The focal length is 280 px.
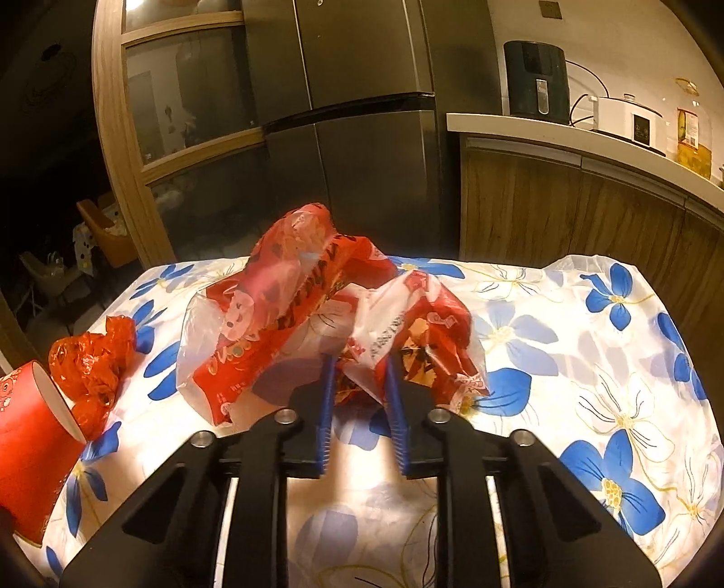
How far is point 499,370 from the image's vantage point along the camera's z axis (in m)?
0.16

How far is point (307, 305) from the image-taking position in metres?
0.12

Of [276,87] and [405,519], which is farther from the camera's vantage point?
[276,87]

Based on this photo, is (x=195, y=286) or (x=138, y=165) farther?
(x=138, y=165)

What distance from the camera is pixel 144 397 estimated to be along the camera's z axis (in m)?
0.17

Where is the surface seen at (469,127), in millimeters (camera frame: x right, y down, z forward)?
(269, -413, 555)

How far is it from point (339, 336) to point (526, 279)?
0.759ft

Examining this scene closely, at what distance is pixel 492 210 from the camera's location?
66.0 cm

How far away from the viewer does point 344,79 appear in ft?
1.86

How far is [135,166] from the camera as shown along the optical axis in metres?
0.66

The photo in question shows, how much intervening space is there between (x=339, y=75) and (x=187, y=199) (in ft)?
2.36

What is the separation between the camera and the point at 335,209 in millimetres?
880

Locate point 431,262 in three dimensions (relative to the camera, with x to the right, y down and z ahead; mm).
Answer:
(78, -37, 296)

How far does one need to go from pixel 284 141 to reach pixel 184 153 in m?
0.38

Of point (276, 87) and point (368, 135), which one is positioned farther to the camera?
point (276, 87)

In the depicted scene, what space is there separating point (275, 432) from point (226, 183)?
1.17 meters

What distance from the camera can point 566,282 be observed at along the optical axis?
0.25 meters
